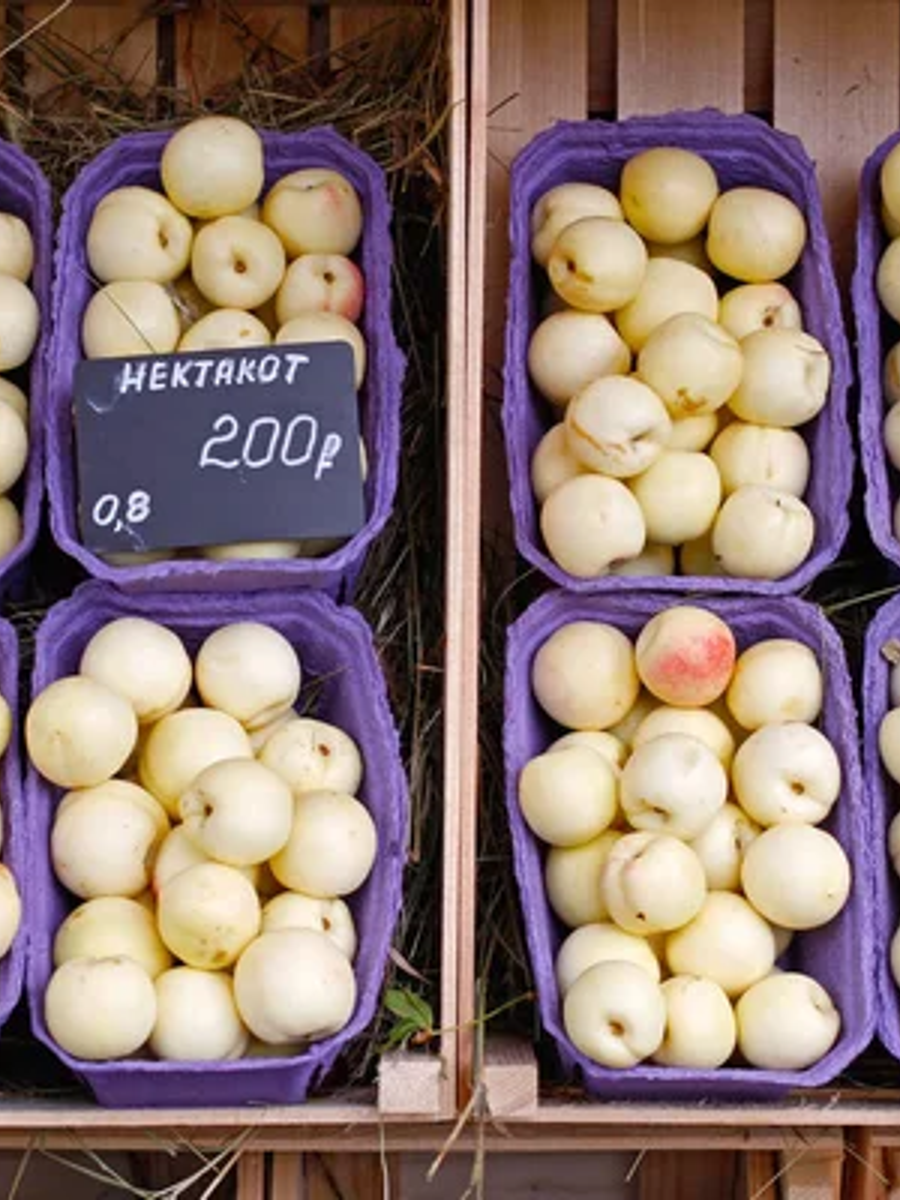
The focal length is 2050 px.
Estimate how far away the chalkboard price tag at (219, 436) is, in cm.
209.0
